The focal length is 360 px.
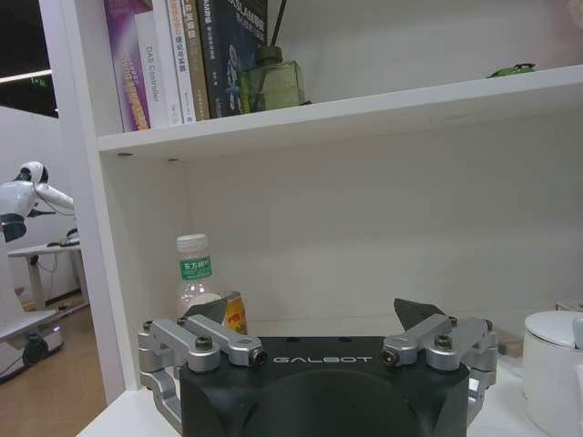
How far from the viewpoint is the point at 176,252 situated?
24.93 inches

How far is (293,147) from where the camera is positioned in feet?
2.104

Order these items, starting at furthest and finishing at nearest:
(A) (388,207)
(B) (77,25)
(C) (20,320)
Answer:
1. (C) (20,320)
2. (A) (388,207)
3. (B) (77,25)

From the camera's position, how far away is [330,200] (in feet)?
2.141

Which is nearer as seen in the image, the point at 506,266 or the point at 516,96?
the point at 516,96

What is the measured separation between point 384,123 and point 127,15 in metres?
0.386

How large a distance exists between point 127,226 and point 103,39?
25.8 cm

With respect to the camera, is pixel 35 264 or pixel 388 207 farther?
pixel 35 264

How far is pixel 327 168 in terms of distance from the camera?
64.6 centimetres

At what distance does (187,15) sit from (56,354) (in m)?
2.931

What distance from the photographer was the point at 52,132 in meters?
4.207

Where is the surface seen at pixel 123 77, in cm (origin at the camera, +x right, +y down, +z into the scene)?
(-23.8, -20.7, 50.3)

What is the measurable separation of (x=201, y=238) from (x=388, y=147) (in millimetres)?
358

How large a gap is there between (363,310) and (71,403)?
1978 millimetres

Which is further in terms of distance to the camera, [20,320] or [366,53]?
[20,320]

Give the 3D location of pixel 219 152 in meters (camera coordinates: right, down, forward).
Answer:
(-0.122, -0.120, 0.601)

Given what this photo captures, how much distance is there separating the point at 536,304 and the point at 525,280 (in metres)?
0.045

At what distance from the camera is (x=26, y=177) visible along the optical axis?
8.857ft

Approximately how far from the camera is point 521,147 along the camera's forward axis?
0.591 metres

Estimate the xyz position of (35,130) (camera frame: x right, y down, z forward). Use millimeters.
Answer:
(-2887, -1052, 4001)

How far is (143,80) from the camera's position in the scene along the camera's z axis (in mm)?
499

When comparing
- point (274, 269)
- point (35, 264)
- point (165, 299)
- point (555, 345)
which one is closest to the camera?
point (555, 345)

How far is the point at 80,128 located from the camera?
724 mm
